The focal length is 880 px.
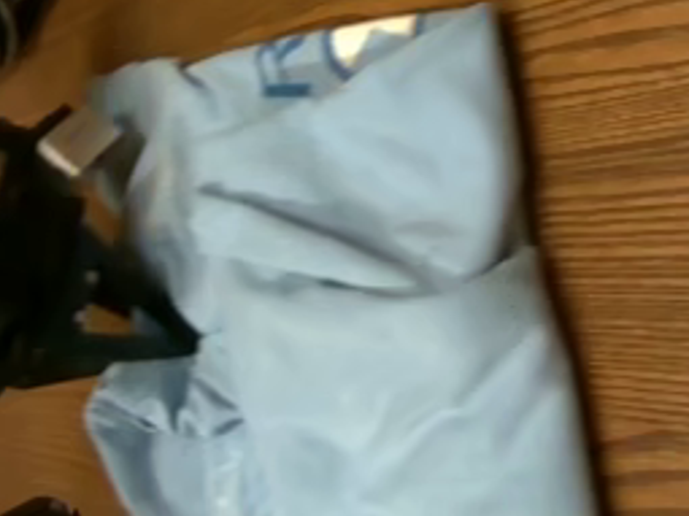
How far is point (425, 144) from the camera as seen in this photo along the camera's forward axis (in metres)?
0.297

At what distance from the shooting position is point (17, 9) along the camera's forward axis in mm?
589

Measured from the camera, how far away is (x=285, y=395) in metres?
0.349

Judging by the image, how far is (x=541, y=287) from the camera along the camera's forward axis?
283 mm

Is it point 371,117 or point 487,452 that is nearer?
point 487,452

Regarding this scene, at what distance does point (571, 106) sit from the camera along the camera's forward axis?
27.6cm

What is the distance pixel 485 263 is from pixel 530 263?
1.5cm

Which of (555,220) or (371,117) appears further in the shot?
(371,117)

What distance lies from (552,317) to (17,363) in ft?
0.770

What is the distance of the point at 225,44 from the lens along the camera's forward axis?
421 mm

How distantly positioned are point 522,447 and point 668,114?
4.50 inches

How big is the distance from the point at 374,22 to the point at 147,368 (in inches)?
7.97

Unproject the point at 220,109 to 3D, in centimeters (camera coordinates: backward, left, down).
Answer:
(-38.7, 5.1, -6.4)

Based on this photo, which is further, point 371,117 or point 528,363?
point 371,117

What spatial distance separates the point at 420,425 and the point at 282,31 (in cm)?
18.5

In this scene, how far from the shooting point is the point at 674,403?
259 millimetres

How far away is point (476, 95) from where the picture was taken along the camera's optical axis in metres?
0.280

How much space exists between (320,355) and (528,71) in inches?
4.99

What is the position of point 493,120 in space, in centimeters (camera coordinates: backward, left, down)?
(-27.7, -4.8, -4.4)

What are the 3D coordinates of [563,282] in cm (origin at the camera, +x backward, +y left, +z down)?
(-28.7, -7.4, 0.8)

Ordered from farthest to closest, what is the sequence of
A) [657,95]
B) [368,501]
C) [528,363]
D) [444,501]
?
[368,501]
[444,501]
[528,363]
[657,95]

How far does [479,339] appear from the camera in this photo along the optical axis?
0.277 metres

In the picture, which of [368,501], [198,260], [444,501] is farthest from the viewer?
[198,260]
